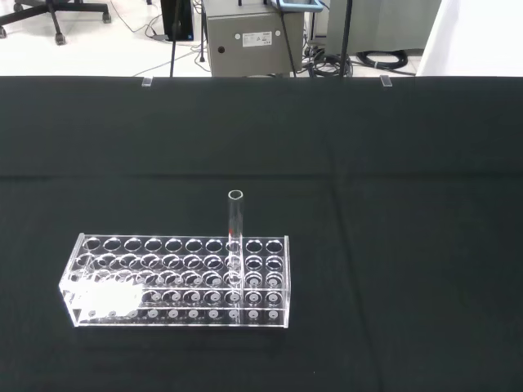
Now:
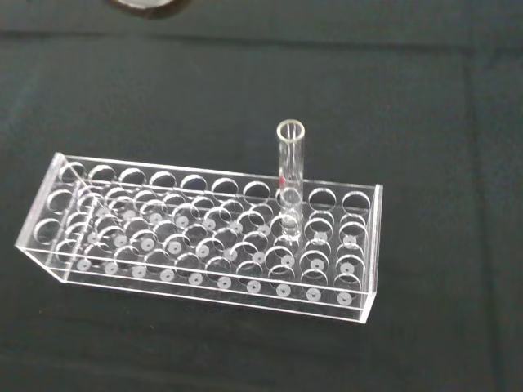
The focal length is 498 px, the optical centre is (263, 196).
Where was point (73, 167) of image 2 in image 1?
[91, 241]
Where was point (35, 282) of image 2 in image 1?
[54, 328]
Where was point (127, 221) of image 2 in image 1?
[122, 279]
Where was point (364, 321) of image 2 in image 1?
[286, 325]
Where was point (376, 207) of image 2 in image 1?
[286, 248]
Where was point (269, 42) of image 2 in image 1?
[207, 175]
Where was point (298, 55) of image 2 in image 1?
[227, 181]
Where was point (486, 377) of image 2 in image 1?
[364, 348]
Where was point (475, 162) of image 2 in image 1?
[343, 233]
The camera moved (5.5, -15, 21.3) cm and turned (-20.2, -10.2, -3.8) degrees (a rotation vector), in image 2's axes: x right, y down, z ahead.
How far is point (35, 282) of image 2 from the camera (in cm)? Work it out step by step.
Same point in image 1: (54, 328)
Lens distortion: small
Corrected for the turn = (54, 328) rotated by (20.2, 10.2, 3.8) degrees = (154, 137)
Shift in y = 137 - 282 = -145 px
Pixels from centre = 137 - 196 = -59 px
Depth = (focal length * move down - pixels from centre * move ahead) / shift = (498 * (-15) - (-59) * 21.3) / (-145) = (-7470 - (-1256.7)) / (-145) = -6213.3 / (-145) = 42.9 cm
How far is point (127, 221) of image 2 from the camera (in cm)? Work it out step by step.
Same point in image 1: (122, 279)
Lens distortion: small
Corrected for the turn = (122, 279) rotated by (20.2, 10.2, 3.8) degrees = (215, 95)
Shift in y = 95 - 221 = -126 px
Pixels from centre = 95 - 196 = -101 px
Depth = (focal length * move down - pixels from centre * move ahead) / shift = (498 * (-15) - (-101) * 21.3) / (-126) = (-7470 - (-2151.3)) / (-126) = -5318.7 / (-126) = 42.2 cm
